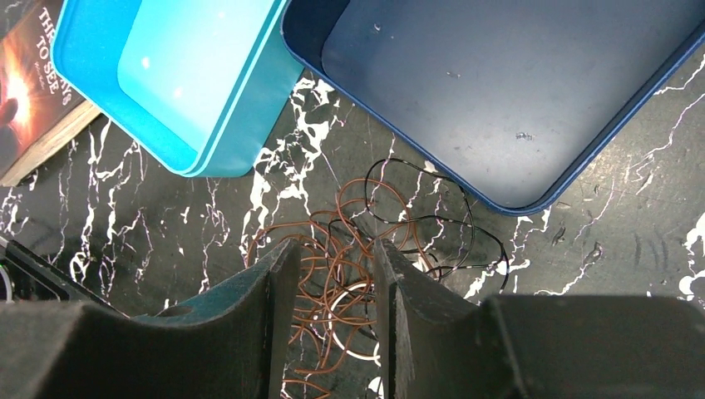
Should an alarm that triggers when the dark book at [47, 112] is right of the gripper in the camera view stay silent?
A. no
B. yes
B

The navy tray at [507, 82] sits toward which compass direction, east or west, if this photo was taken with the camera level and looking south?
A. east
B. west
B

